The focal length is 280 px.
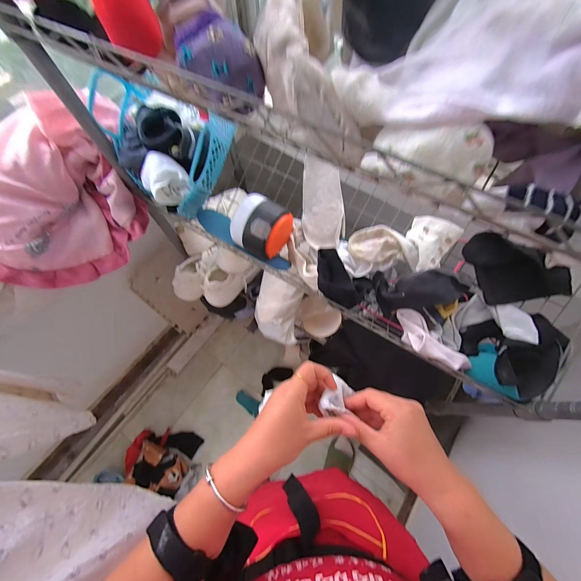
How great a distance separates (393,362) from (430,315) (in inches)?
10.55

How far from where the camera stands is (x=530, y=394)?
1.456 ft

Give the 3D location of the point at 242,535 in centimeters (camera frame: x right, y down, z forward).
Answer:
(-5.4, 27.3, 31.3)

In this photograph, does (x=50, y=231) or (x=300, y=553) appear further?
(x=50, y=231)

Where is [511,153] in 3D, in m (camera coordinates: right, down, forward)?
(0.204, -0.126, 0.259)

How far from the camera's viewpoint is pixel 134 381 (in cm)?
131.4

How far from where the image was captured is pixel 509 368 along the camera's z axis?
43.4cm

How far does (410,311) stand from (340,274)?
15.6cm

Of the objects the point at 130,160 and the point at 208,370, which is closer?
the point at 130,160

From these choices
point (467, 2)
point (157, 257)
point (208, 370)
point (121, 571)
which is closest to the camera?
point (467, 2)

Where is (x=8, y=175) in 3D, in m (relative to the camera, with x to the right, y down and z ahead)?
(-0.490, -0.201, 0.489)

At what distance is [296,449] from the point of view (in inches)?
11.72

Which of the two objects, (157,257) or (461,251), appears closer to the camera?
(461,251)

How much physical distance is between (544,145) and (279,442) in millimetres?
368

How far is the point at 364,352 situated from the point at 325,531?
45.6 centimetres

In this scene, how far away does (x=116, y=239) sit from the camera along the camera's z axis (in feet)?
2.036

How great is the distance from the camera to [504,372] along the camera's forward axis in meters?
0.433

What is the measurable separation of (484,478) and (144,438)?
1.308m

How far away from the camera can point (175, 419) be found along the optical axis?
1324mm

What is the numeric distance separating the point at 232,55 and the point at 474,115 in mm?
229

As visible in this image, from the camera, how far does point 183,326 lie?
138.3 centimetres

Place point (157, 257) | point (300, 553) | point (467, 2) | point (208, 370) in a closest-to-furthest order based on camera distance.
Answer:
point (467, 2), point (300, 553), point (157, 257), point (208, 370)

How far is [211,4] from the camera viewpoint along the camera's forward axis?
31.5 cm
